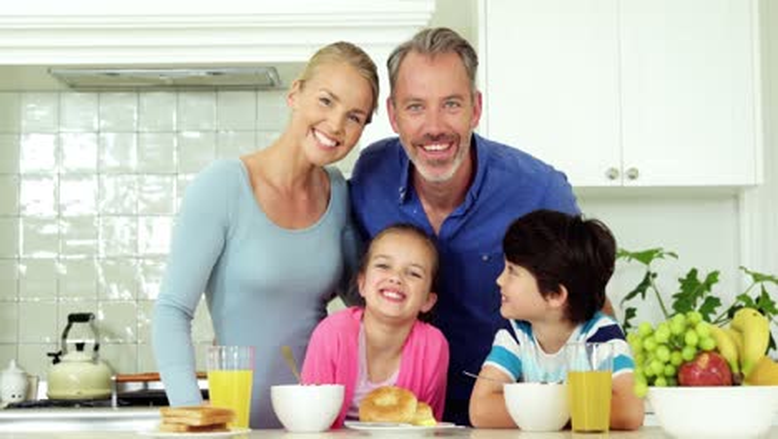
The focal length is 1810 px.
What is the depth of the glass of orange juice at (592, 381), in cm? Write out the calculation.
Edges: (588, 343), (588, 432)
True size ~ 10.7 cm
Size in the image = 432 - 343 = 89 px
Depth = focal length * true size / size in the image = 1810 * 10.7 / 89 = 217.6 cm
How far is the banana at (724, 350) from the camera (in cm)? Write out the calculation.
Edges: (711, 326), (739, 369)
True size ~ 5.7 cm
Size in the image = sqrt((739 - 711)**2 + (369 - 326)**2) = 51 px
Depth = focal length * true size / size in the image = 1810 * 5.7 / 51 = 202.3 cm
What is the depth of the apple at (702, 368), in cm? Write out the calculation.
Edges: (677, 373), (732, 373)
True size ~ 6.1 cm
Size in the image = 732 - 677 = 55 px
Depth = focal length * true size / size in the image = 1810 * 6.1 / 55 = 200.7 cm
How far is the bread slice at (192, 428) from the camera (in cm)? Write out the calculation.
Edges: (158, 427), (227, 427)
True size ~ 7.8 cm
Size in the image = 227 - 158 = 69 px
Depth = focal length * true size / size in the image = 1810 * 7.8 / 69 = 204.6 cm
